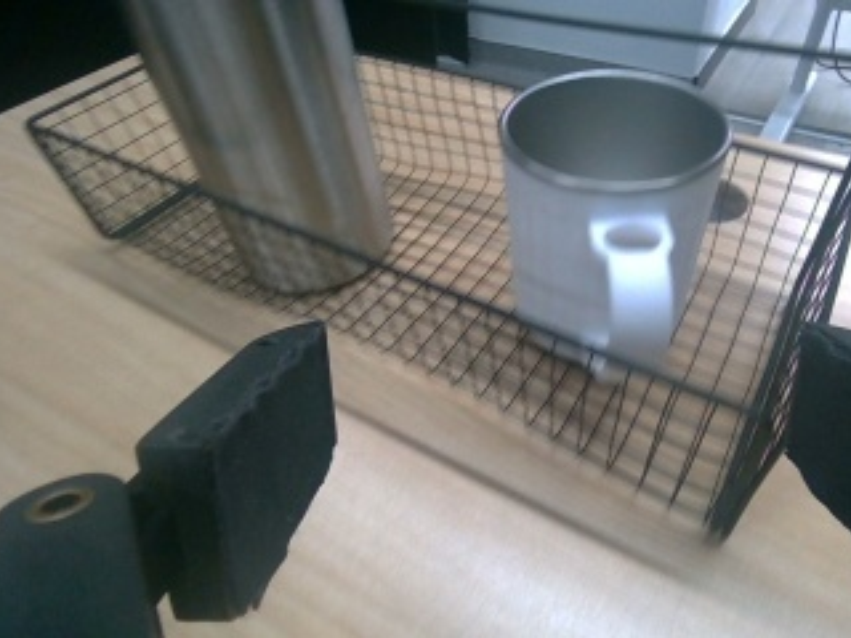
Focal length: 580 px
[request] What does the mug at <615, 136> measure lengthwise?
[reply] approximately 116 mm
[request] Could you tell me the width of the mug at <615, 136>?
[reply] approximately 75 mm
